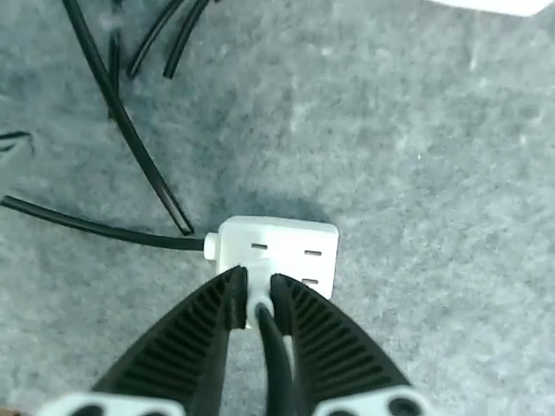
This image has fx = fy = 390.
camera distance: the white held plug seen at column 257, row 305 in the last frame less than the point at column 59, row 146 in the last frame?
yes
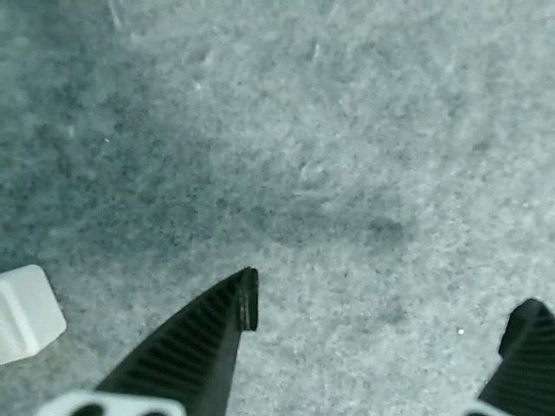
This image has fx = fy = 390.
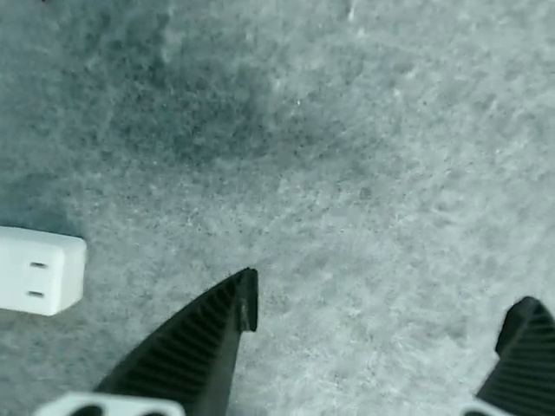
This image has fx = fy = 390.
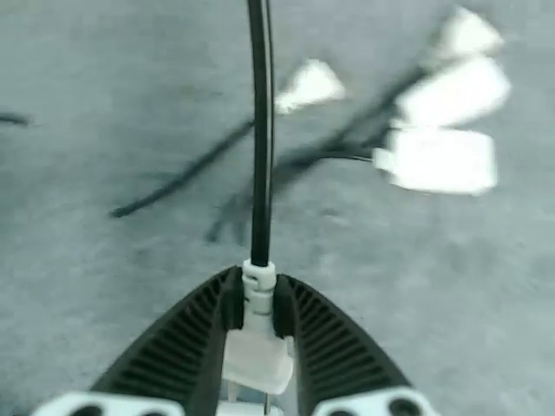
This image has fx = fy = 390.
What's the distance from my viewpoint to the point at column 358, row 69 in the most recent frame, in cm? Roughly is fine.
24
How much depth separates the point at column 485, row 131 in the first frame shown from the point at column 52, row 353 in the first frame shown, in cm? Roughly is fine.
4
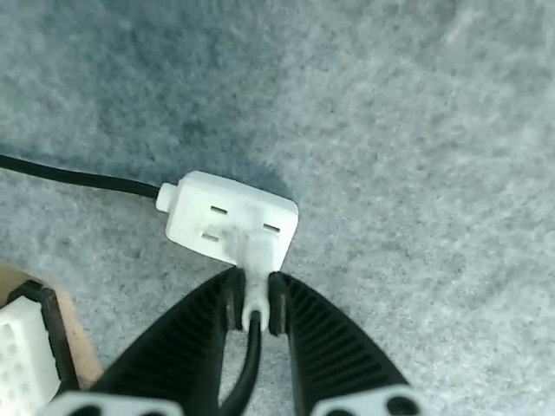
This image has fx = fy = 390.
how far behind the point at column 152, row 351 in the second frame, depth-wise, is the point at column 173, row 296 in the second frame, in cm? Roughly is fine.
6
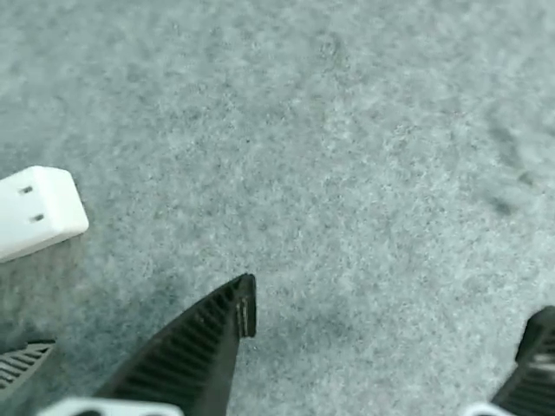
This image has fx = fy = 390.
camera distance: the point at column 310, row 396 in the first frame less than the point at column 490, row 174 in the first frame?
yes
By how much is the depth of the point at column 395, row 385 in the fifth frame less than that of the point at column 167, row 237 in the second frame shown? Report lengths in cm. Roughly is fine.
6
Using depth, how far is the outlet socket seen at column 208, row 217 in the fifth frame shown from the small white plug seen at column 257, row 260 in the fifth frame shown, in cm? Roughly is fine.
3
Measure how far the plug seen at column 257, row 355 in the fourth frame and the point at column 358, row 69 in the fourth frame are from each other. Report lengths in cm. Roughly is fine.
18
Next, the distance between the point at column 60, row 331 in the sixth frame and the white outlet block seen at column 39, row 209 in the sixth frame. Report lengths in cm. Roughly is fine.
6
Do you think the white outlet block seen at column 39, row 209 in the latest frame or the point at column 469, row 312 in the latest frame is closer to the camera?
white outlet block seen at column 39, row 209 in the latest frame
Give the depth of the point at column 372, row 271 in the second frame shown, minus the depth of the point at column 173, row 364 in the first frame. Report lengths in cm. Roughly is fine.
6
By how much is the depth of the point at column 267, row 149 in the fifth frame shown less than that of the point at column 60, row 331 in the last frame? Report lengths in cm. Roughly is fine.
2
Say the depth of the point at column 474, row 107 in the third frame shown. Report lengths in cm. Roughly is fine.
16
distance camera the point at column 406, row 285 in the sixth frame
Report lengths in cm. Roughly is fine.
17
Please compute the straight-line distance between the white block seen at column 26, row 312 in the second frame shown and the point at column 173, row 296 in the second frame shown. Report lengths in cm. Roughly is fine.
5
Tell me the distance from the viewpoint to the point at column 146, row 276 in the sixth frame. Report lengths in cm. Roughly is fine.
17
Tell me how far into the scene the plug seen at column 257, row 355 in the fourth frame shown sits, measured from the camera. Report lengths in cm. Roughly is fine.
13
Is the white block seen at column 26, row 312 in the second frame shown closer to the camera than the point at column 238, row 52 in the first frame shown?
yes
